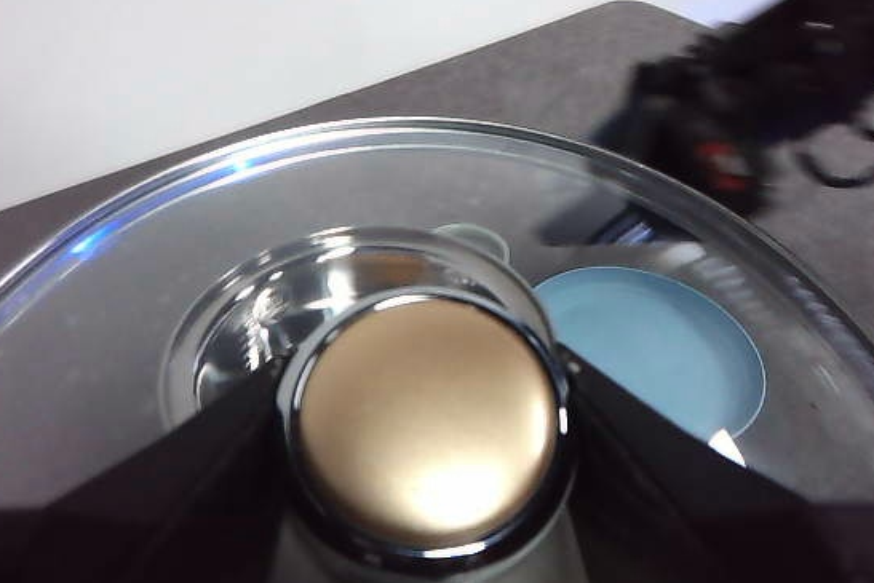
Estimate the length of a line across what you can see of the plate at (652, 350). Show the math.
Physical size ≈ 19.3 cm
Edges: (566, 274), (761, 408)
Apparent size = √((761 - 566)² + (408 - 274)²) = 237 px
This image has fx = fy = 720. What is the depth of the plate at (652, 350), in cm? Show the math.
Depth = focal length · physical size / apparent size = 720 · 19.3 / 237 = 58.6 cm
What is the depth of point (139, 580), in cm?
7.1
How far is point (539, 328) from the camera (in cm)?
19.8
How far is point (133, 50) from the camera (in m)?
0.792
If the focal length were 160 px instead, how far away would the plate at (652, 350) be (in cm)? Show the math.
Depth = focal length · physical size / apparent size = 160 · 19.3 / 237 = 13.0 cm
